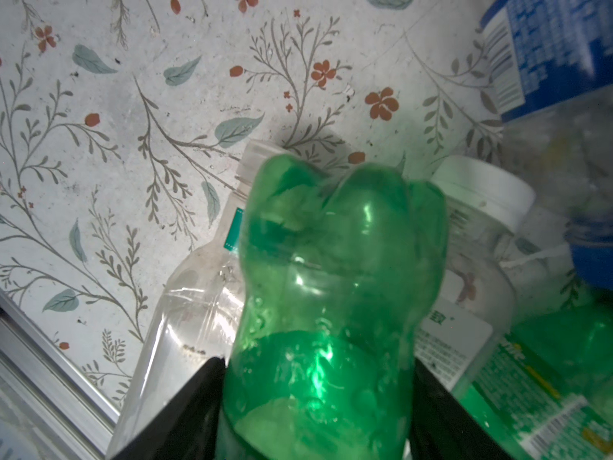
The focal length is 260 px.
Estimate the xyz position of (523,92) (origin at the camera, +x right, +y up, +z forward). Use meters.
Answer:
(0.079, 0.046, 0.090)

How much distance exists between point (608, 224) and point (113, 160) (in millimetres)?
252

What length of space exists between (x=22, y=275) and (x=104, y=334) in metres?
0.07

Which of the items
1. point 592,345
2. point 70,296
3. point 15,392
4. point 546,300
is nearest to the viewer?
point 592,345

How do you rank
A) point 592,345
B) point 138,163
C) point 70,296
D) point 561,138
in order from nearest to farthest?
point 561,138 < point 592,345 < point 138,163 < point 70,296

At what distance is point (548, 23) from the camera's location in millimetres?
78

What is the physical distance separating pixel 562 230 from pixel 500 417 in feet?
0.30

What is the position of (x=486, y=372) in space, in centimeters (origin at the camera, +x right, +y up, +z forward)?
(8.6, -6.4, 12.2)

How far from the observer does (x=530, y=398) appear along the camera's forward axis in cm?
10.6

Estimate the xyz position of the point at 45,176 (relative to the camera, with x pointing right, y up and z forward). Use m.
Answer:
(-0.178, 0.034, 0.181)

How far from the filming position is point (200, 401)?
0.07 meters

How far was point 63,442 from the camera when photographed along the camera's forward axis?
0.21 meters

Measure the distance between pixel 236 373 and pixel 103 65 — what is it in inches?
7.54

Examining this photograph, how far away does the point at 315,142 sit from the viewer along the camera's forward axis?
14.6cm

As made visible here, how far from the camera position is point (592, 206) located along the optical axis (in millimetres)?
92

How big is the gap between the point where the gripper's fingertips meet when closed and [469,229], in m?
0.08

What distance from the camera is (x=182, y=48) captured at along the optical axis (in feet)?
0.50

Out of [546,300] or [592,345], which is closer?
[592,345]

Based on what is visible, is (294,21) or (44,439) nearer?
(294,21)

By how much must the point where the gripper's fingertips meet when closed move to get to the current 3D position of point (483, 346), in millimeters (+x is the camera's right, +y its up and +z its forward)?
(71, 4, 10)

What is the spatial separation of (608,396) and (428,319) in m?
0.09

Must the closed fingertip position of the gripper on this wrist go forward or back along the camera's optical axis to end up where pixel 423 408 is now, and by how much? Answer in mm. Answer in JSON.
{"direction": "back", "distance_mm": 28}

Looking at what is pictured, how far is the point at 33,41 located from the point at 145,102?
0.09m

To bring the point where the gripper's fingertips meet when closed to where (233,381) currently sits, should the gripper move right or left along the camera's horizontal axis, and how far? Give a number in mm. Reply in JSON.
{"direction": "left", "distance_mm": 22}

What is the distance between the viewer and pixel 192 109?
0.511ft

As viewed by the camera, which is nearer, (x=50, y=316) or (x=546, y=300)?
(x=546, y=300)

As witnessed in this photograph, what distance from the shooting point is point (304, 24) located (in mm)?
138
